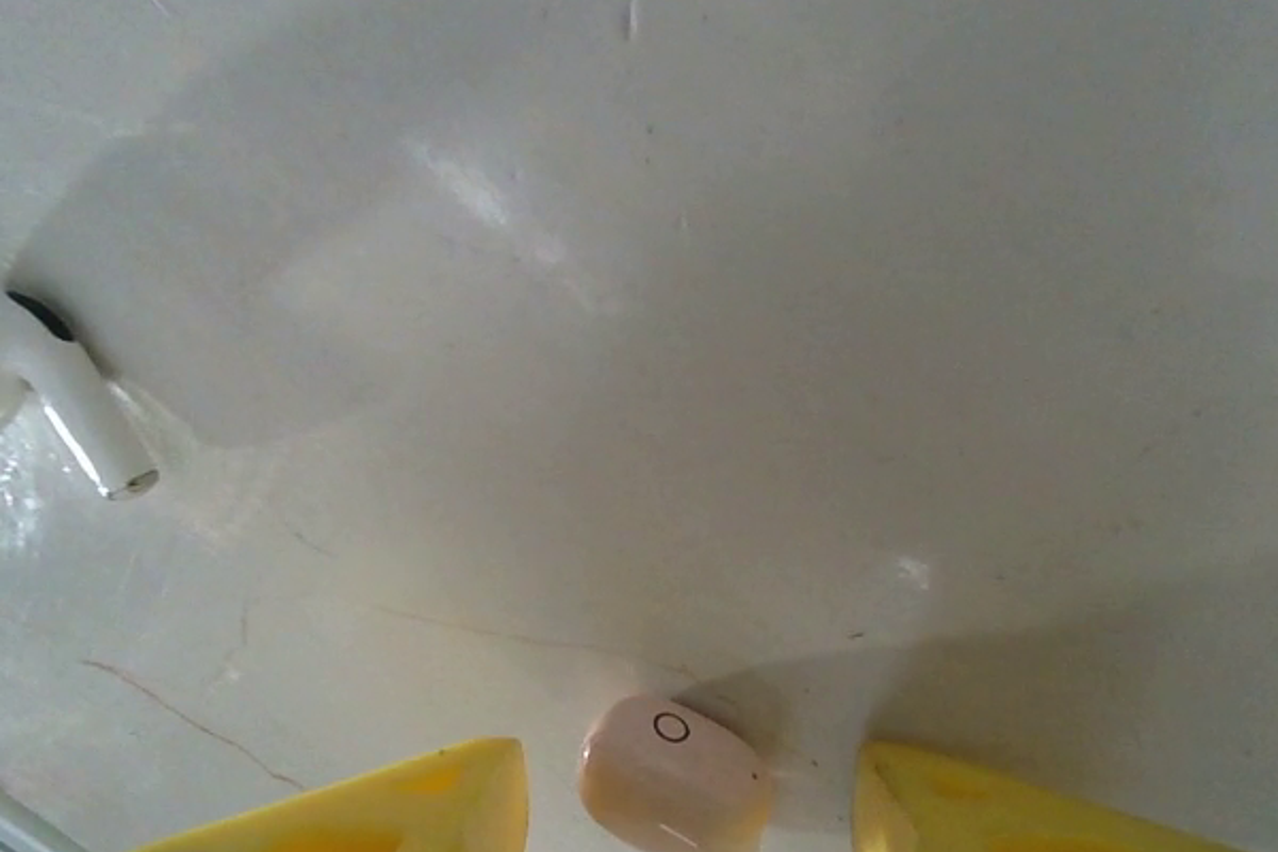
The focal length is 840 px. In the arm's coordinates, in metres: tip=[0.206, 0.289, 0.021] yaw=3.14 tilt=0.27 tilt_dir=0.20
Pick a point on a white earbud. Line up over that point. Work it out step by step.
White earbud: pixel (39, 350)
Where the gripper would land: (689, 779)
Error right in the picture ≈ -0.074 m
Error up in the picture ≈ 0.044 m
Picture right, in the arm's axes = (cos(yaw), sin(yaw)) = (cos(3.14), sin(3.14)) = (-1.000, 0.002)
Picture up, in the arm's axes = (-sin(yaw), cos(yaw)) = (-0.002, -1.000)
Move = error right × picture right + error up × picture up = -0.074 × (-1.000, 0.002) + 0.044 × (-0.002, -1.000) = (0.074, -0.044) m
Goal = tip + move = (0.206, 0.289) + (0.074, -0.044) = (0.280, 0.245) m
Length of the move = √(0.074² + (-0.044)²) = 0.086 m
Lined up before the move (within 0.02 m)? 0.086 ≥ 0.02, so no
